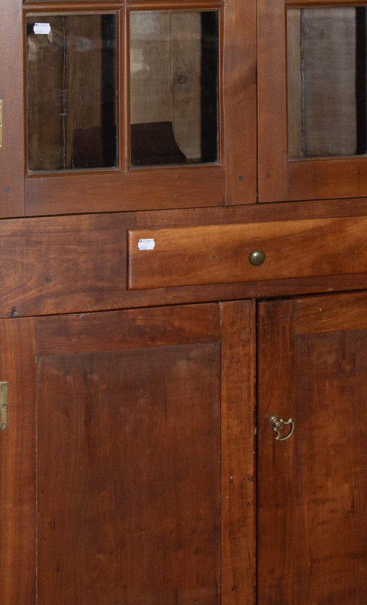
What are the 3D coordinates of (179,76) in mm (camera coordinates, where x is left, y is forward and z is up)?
(7, 2441, 420)

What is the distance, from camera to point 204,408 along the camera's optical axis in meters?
2.51

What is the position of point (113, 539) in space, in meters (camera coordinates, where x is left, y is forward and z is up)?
(0.13, 2.50, -0.43)

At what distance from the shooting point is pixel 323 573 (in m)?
2.63

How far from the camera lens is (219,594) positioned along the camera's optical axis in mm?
2577

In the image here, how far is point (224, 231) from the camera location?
2449 millimetres

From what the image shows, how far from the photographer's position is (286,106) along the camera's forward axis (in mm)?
2461

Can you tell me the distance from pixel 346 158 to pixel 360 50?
0.22 meters

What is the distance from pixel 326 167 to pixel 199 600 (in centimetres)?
85

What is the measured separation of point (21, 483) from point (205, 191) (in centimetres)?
62

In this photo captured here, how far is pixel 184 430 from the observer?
8.23 feet

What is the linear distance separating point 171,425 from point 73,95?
0.64 m

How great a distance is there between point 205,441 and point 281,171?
1.72 feet

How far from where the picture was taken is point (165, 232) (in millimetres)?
2417

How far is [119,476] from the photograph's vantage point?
2.48 meters

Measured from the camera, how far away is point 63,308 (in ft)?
7.87

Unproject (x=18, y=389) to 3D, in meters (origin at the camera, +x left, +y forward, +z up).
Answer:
(0.29, 2.40, -0.15)

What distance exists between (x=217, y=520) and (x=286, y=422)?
0.74ft
